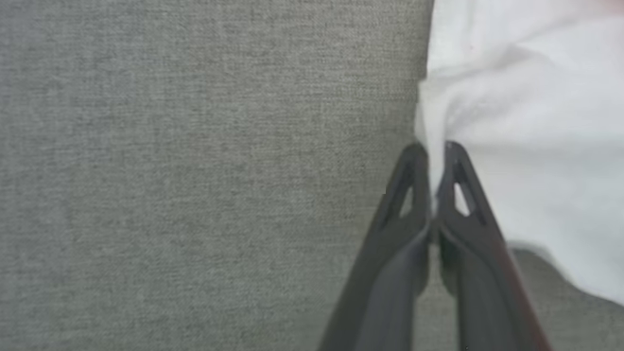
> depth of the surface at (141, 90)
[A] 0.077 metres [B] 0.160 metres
B
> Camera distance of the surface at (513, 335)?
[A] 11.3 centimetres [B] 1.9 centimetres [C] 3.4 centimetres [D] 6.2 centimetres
D
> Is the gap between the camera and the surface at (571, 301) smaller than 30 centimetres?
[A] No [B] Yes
B
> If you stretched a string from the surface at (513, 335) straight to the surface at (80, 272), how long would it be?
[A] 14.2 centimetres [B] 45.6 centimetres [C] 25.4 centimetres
A
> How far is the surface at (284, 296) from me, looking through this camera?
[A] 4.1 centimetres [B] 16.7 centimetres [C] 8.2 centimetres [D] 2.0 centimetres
B
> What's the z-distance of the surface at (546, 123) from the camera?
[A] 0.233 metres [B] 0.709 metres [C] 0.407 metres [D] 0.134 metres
D
